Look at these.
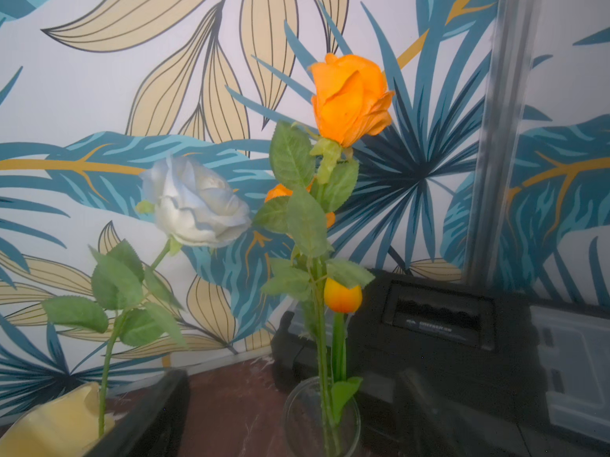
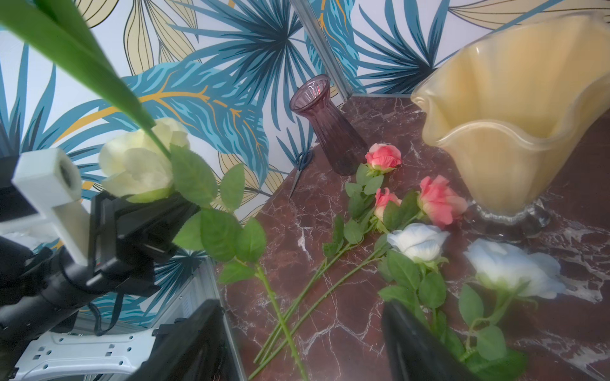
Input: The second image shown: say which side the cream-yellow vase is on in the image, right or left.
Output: right
